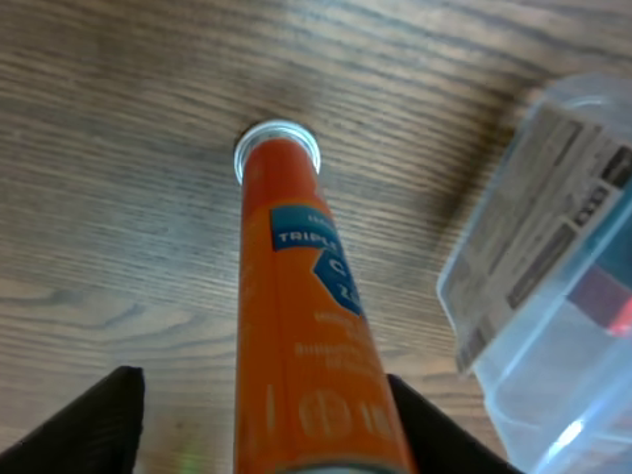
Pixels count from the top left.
- the container seen at column 557, row 282 relative to gripper: Right 3.4 inches, up 0.3 inches, forward 1.3 inches
